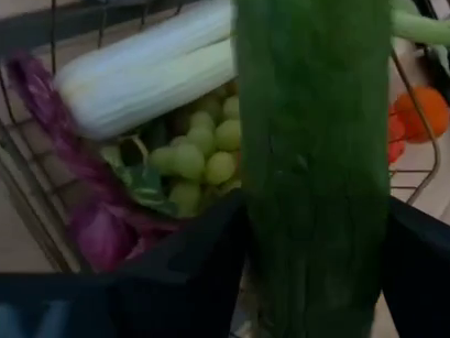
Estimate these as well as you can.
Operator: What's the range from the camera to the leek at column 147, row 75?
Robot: 20.8 cm
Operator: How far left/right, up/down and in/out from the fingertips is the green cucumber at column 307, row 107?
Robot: left: 0.4 cm, up: 3.7 cm, back: 2.4 cm
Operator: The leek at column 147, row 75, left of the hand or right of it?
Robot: left
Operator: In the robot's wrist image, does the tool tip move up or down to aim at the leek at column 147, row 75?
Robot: up
